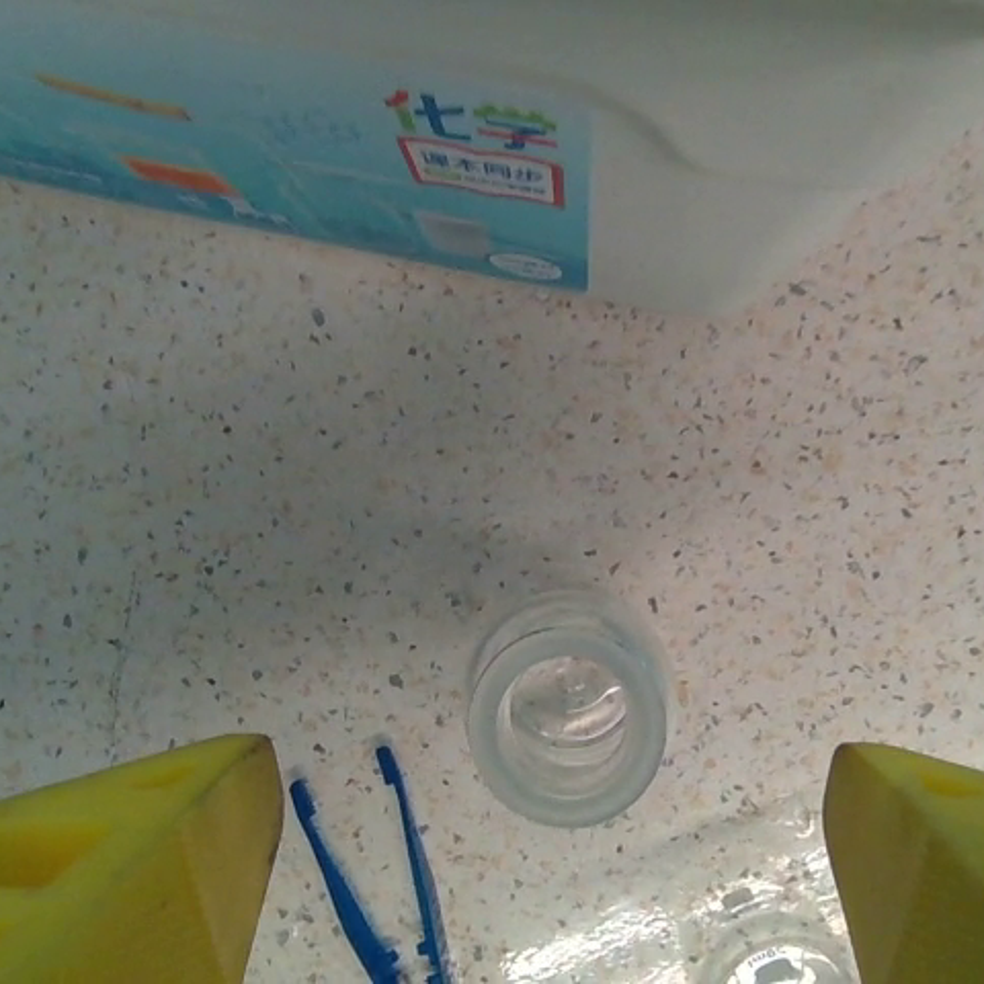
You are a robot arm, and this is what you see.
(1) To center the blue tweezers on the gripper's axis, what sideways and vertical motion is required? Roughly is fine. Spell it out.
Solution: Five centimetres left, then thirteen centimetres down
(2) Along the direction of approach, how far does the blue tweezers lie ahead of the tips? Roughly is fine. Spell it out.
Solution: Six centimetres
